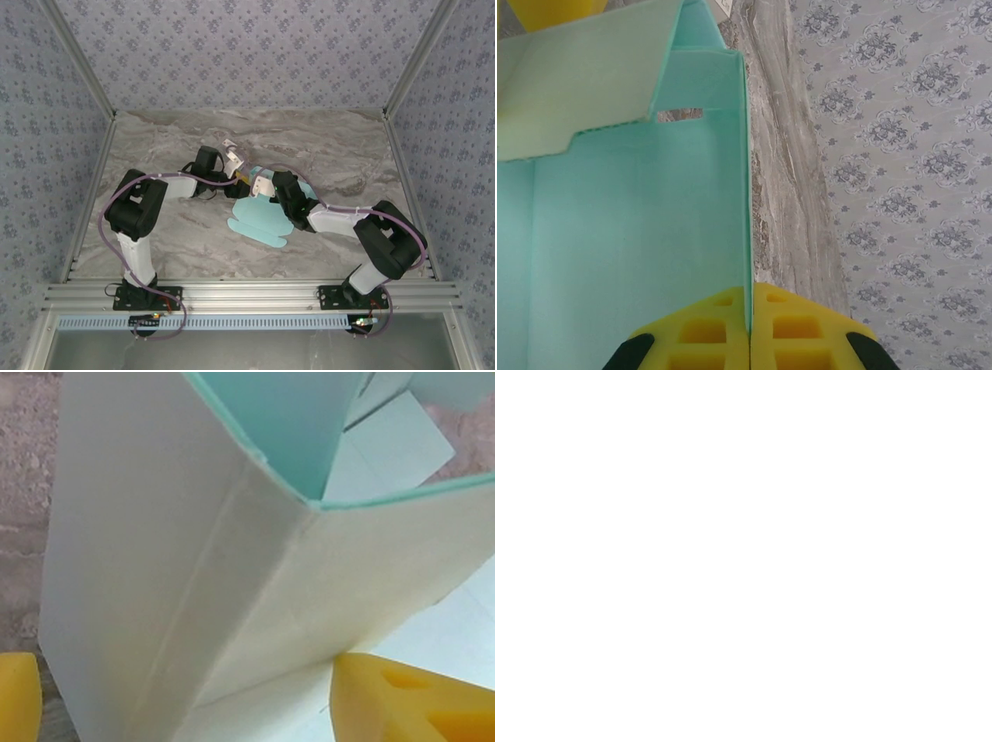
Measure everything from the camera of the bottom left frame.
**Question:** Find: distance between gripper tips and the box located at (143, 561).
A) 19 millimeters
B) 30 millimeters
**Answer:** B

